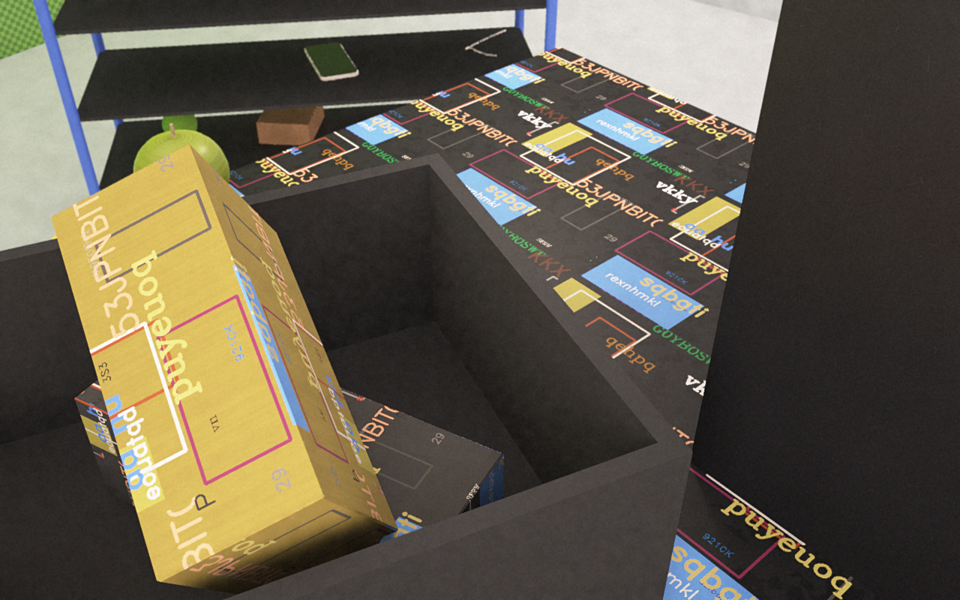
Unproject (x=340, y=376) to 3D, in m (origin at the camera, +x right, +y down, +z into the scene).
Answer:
(-0.085, 0.047, 0.585)

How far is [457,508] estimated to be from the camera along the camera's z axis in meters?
0.42

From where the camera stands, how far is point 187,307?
365 mm

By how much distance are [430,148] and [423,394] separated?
0.30 m

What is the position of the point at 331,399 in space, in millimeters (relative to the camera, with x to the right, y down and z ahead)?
(-63, 42, 409)

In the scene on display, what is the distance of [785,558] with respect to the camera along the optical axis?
485 millimetres

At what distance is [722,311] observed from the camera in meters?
0.47

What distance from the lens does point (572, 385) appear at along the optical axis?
0.45 meters

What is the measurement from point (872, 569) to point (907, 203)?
19.3 cm

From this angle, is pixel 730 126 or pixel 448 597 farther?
pixel 730 126

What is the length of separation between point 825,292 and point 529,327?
141mm

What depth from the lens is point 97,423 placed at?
47.2cm

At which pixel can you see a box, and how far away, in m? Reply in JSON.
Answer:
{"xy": [216, 382], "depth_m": 0.351}

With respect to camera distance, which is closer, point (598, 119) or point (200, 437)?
point (200, 437)

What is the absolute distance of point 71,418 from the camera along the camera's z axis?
55.1 cm

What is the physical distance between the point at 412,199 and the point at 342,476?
0.24 metres

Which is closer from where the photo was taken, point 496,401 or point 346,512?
point 346,512

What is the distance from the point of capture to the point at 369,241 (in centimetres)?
56.9
